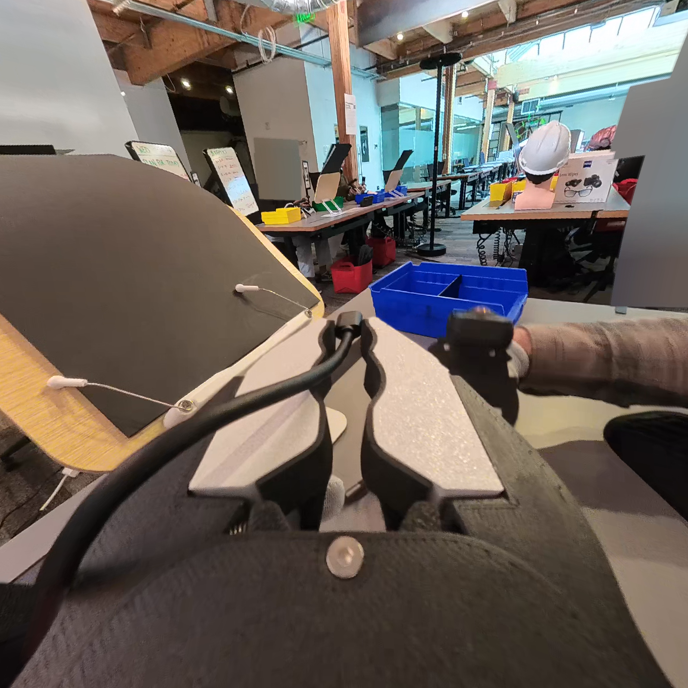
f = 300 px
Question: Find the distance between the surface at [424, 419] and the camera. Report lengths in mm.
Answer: 78 mm

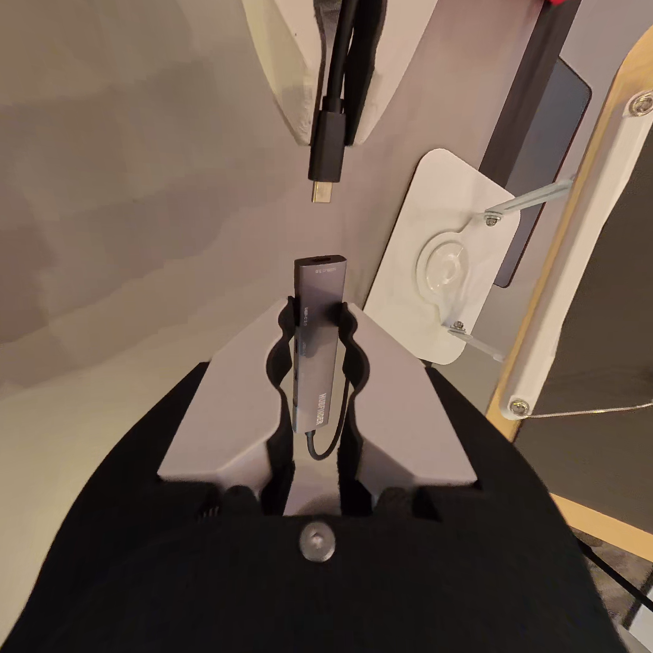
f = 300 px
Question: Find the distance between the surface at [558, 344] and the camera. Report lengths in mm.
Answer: 205 mm

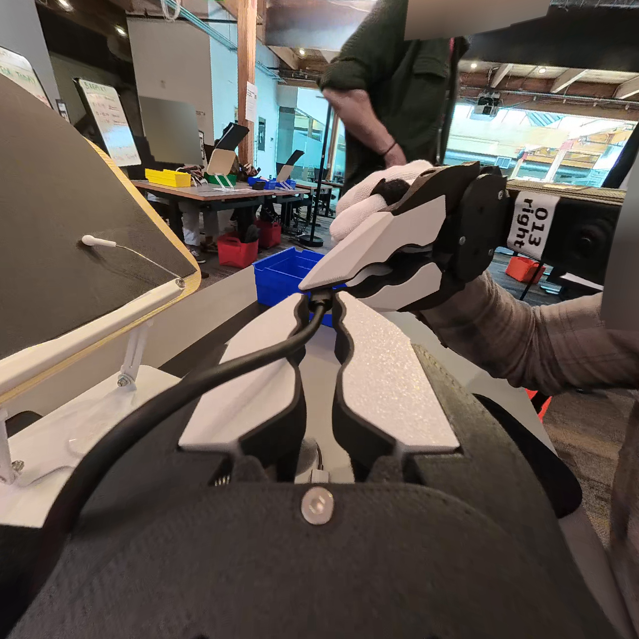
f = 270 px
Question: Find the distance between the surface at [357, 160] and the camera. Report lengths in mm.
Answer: 1086 mm

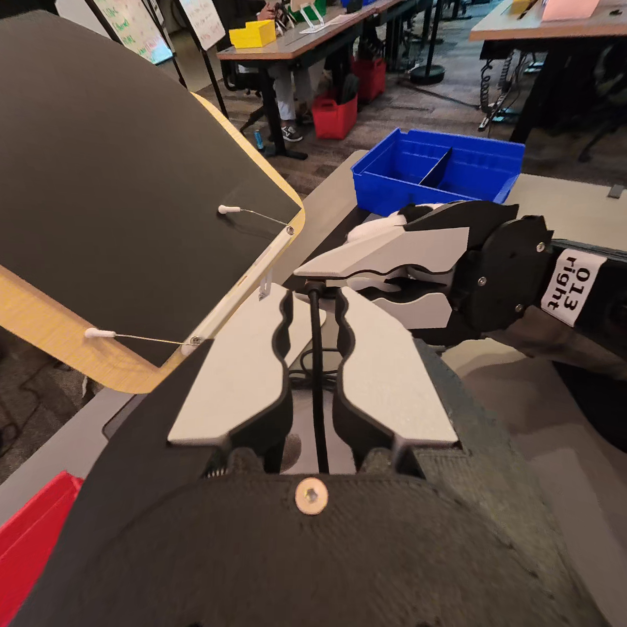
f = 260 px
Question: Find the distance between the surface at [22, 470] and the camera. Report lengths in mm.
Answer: 404 mm

